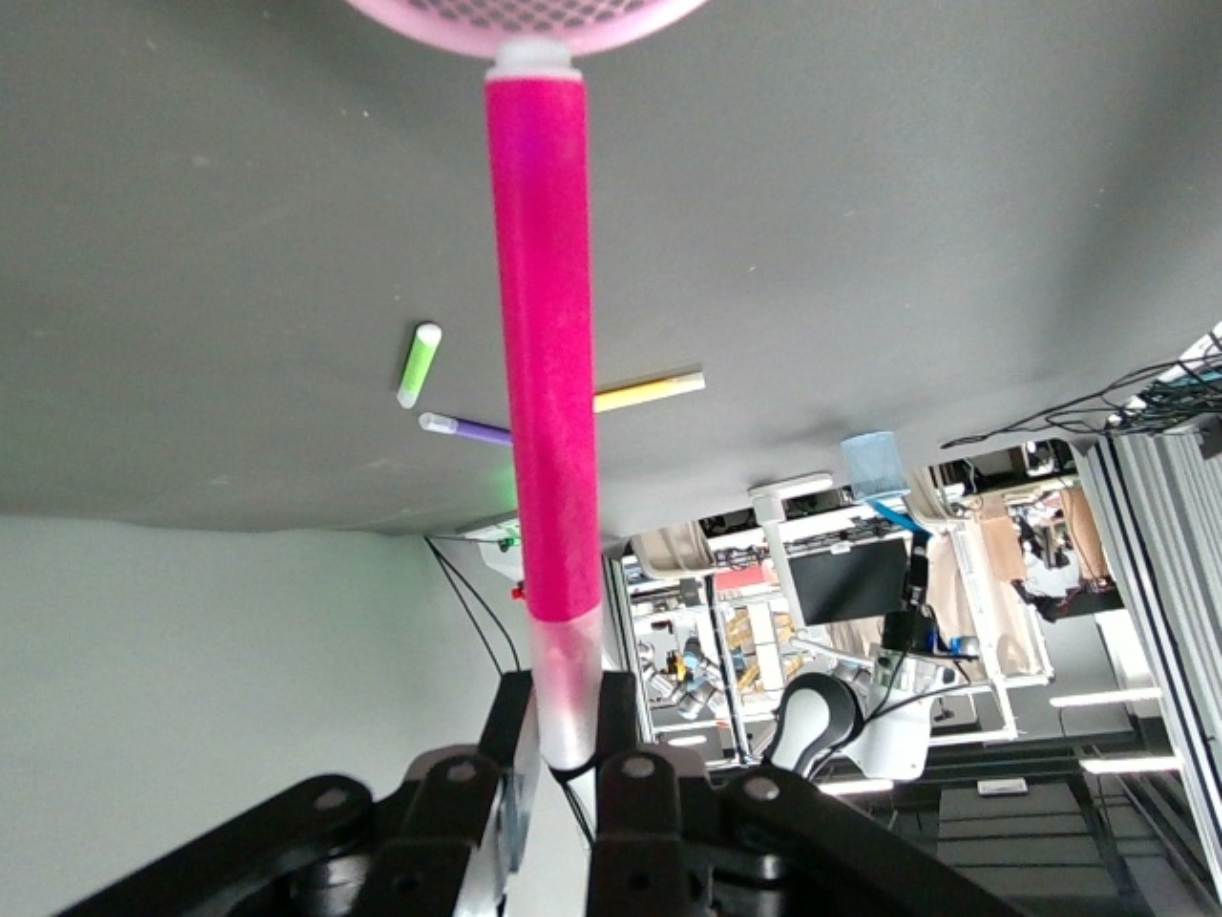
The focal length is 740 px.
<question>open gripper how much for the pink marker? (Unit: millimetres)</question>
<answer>14mm</answer>
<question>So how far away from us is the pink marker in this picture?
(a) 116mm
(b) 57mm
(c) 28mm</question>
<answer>a</answer>
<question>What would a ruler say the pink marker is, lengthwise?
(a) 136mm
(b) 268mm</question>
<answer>a</answer>
